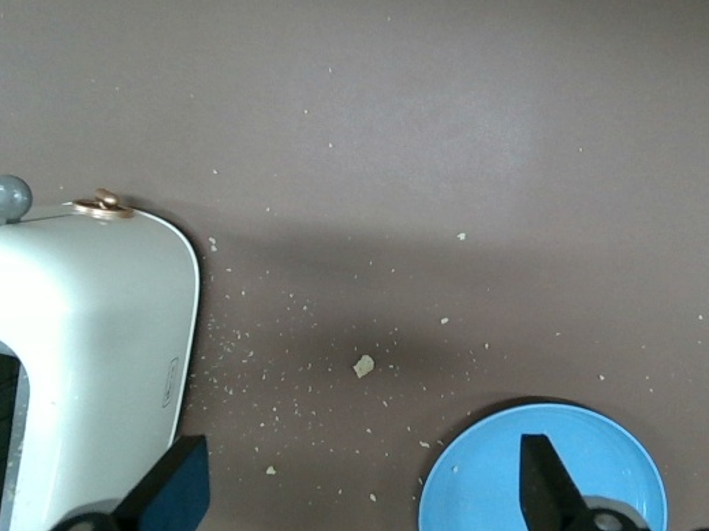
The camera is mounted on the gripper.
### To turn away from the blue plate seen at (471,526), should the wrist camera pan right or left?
left

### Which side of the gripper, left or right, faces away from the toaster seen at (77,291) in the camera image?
right

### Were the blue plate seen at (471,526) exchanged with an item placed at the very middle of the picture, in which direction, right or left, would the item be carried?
right

